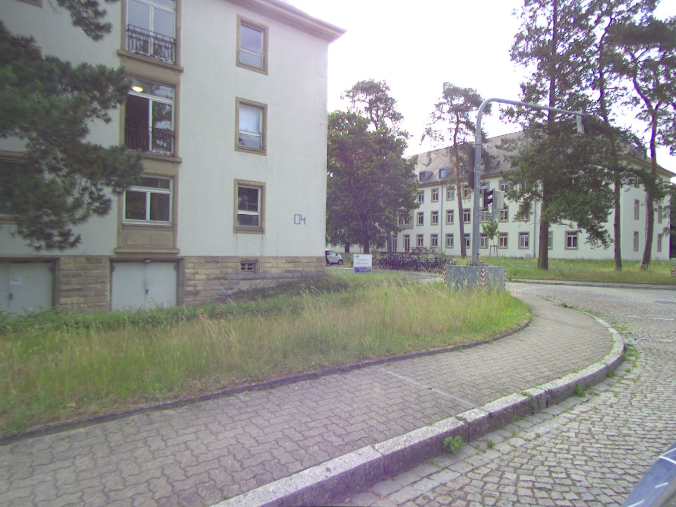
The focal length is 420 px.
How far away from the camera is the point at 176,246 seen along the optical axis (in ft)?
54.5

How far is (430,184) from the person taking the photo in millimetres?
66705

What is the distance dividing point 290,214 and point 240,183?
2.79m

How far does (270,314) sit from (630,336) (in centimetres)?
722

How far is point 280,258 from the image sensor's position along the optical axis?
767 inches

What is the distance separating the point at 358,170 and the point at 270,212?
14.5m

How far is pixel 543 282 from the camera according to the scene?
68.4 feet

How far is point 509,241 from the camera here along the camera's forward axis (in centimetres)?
5600

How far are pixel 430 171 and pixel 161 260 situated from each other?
2301 inches

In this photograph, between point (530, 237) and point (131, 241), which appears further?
point (530, 237)

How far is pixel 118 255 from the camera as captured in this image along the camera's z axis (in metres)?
15.4

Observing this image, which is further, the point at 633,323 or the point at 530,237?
the point at 530,237

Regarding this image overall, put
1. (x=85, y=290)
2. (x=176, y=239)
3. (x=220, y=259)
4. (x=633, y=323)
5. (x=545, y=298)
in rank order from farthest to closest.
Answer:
(x=220, y=259), (x=176, y=239), (x=85, y=290), (x=545, y=298), (x=633, y=323)

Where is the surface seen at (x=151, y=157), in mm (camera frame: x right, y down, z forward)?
(-7127, -3521, 15934)

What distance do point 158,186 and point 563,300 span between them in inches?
680

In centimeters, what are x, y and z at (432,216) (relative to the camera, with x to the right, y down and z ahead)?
(1502, -558, 6647)

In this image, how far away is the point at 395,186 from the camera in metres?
33.4

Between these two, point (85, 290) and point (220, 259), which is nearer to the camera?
point (85, 290)

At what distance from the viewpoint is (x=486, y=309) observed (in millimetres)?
8293

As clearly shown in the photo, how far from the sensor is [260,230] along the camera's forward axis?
18808mm

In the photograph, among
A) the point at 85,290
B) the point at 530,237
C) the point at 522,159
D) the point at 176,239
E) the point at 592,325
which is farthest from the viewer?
the point at 530,237

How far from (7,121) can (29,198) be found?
53.5 inches

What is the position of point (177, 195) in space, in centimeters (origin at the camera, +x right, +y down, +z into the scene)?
(-636, -221, 1658)
